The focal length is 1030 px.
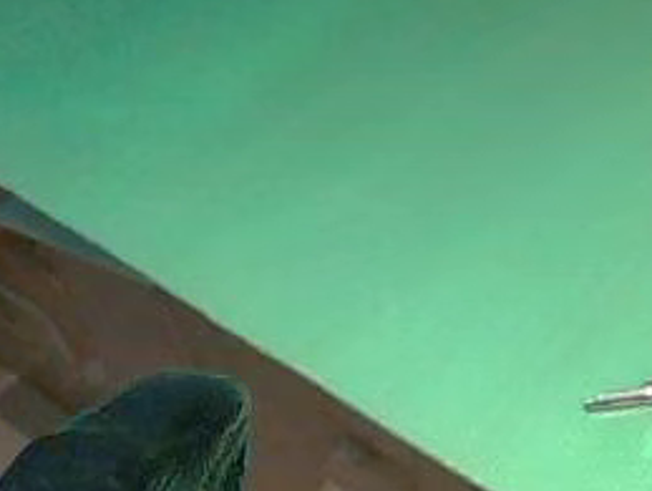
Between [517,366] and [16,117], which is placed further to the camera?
[16,117]

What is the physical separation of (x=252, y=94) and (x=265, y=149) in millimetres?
46

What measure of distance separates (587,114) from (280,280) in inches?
6.95

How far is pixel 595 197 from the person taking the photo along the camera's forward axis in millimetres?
447

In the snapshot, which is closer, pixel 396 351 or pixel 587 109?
pixel 396 351

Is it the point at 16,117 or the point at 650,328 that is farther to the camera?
the point at 16,117

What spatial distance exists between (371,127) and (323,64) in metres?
0.059

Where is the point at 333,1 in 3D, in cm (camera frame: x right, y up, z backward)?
(0.7, 13.3, -58.3)

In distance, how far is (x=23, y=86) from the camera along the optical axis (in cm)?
54.3

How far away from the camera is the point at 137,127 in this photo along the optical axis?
0.512m

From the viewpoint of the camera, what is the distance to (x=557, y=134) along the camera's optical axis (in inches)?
18.97

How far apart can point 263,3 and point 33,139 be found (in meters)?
0.151

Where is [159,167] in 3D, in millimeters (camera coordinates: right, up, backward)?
(-73, 34, -489)

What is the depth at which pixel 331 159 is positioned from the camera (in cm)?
48.2

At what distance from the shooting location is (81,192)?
0.480m

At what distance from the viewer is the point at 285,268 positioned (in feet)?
1.425

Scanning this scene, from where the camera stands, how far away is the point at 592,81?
20.08 inches

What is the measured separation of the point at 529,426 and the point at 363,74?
23.3 centimetres

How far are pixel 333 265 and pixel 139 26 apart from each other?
21.6 cm

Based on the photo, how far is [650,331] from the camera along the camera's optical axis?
1.271 feet

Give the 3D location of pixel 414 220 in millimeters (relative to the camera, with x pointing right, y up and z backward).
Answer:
(39, 10, -447)
